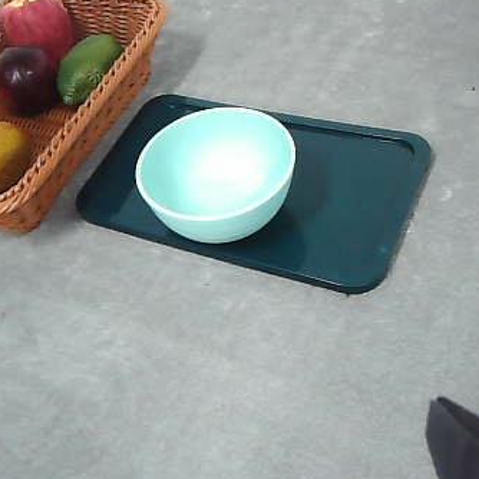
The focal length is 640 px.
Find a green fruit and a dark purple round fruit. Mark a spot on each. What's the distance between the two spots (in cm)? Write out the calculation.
Green fruit: pixel (86, 66), depth ≈ 58.9 cm
Dark purple round fruit: pixel (23, 72), depth ≈ 59.4 cm
Difference in the image plane ≈ 5.9 cm
Depth difference = 59.4 - 58.9 = 0.5 cm
Total distance = √(difference in the image plane² + depth difference²) = √(5.9² + 0.5²) = 5.9 cm
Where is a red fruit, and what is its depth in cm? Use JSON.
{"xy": [35, 20], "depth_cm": 62.4}
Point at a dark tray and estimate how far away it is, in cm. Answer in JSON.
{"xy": [350, 208], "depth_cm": 49.8}
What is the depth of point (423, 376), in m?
0.41
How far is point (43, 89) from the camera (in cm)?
60.6
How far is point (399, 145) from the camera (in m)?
0.53
